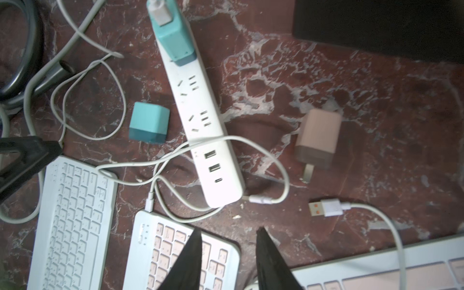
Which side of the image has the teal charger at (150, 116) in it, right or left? left
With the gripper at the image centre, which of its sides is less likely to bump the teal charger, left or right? right
